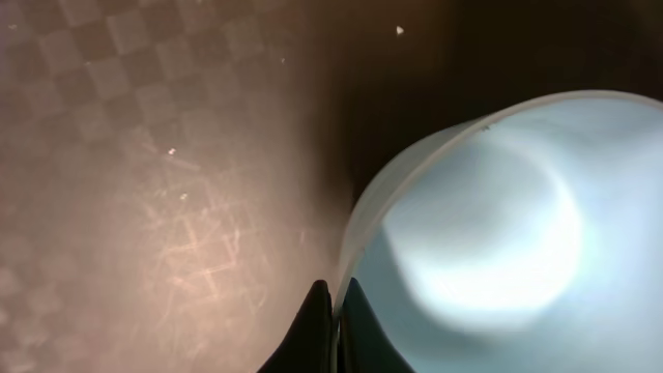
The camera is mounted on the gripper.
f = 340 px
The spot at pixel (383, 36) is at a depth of 12 cm.
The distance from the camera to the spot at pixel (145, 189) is 13 cm.
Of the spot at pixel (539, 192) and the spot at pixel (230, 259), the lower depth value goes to the spot at pixel (539, 192).
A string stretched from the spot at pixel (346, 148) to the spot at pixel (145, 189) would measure 8 cm.
